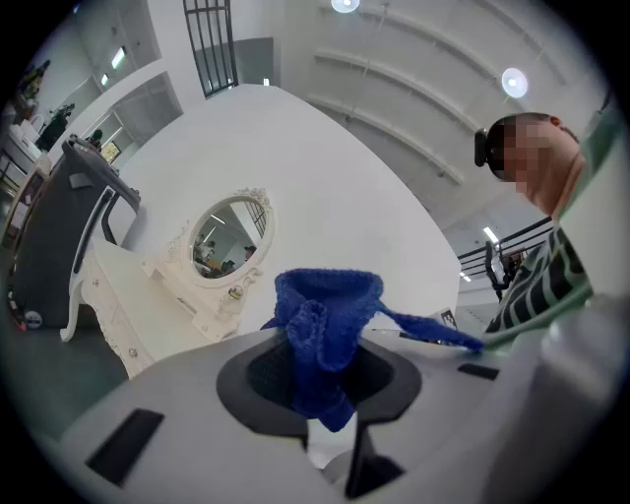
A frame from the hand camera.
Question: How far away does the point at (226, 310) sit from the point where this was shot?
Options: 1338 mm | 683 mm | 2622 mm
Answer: 683 mm

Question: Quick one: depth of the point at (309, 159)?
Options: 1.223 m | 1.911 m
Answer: 1.223 m

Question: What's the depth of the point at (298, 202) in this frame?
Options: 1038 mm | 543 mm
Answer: 1038 mm

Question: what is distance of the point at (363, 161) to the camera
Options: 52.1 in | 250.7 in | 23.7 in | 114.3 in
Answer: 52.1 in

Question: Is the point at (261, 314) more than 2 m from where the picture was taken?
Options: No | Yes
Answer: No

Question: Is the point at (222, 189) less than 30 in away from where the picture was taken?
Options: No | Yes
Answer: No

